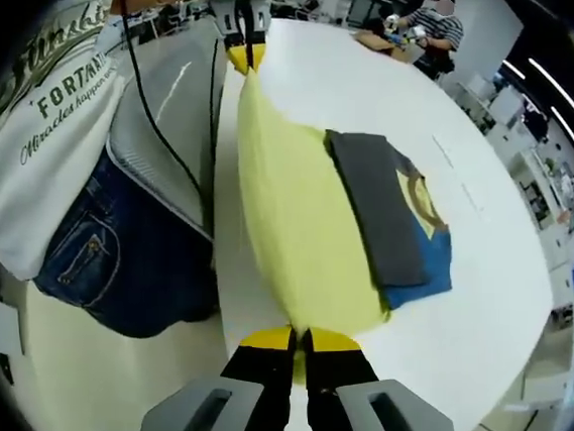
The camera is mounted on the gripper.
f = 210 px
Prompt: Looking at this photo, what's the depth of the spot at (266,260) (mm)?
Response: 136 millimeters

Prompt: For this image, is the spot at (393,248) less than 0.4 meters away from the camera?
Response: yes

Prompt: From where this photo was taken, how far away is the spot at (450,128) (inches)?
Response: 22.5 inches

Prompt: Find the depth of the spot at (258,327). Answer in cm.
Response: 21.4 centimeters

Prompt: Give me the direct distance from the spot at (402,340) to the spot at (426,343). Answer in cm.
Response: 5.0 centimeters

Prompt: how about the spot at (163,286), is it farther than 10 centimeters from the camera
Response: yes

